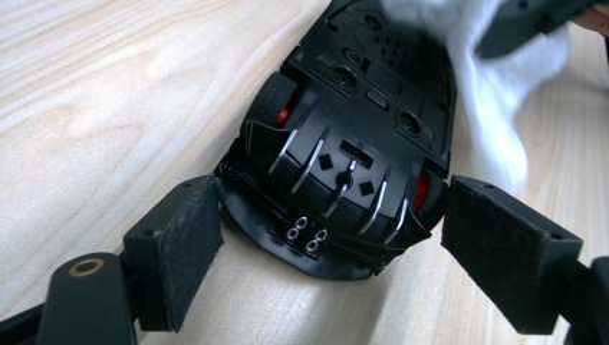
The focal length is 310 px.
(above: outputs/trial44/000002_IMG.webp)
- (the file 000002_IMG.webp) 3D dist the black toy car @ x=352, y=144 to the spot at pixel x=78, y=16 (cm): 12.7
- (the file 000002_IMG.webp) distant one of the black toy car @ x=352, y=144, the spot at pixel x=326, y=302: spot at pixel x=326, y=302
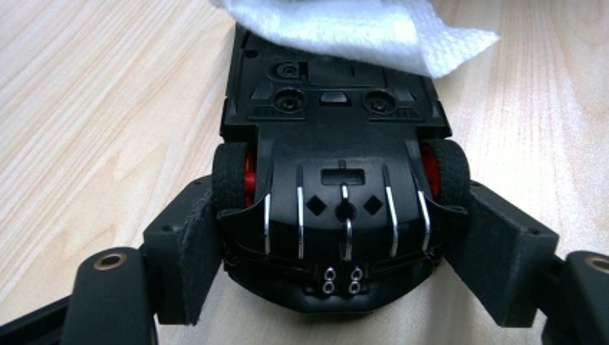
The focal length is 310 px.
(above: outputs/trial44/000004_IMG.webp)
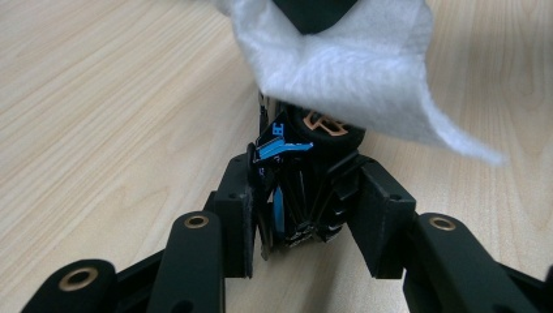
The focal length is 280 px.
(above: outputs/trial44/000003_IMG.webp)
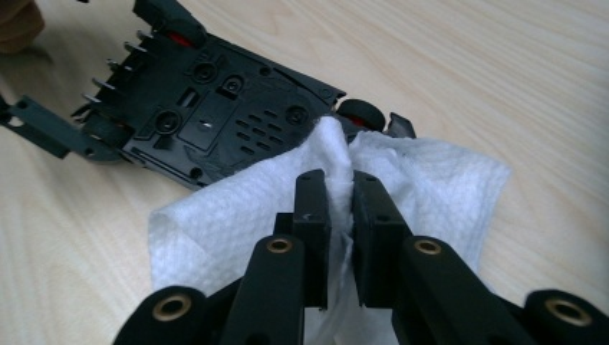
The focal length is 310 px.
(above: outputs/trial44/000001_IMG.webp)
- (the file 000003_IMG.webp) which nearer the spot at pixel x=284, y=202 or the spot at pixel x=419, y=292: spot at pixel x=419, y=292
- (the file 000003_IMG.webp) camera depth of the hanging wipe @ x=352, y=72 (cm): 6.8
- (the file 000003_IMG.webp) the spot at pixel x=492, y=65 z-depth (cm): 19.4
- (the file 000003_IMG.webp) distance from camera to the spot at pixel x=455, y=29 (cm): 22.1
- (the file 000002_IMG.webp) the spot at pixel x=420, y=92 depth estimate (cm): 10.5
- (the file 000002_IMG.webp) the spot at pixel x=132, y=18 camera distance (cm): 13.5
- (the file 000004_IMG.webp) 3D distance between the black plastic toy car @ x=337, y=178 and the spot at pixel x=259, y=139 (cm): 2.2
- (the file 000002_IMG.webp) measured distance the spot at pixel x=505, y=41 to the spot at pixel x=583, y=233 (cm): 12.3
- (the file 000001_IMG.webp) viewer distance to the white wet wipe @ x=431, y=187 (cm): 11.4
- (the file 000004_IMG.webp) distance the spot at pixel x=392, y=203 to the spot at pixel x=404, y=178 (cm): 0.7
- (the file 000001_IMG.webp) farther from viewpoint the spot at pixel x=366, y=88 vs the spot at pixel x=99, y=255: spot at pixel x=366, y=88
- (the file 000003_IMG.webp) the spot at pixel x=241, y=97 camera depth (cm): 18.4
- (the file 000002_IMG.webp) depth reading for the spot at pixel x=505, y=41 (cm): 11.1
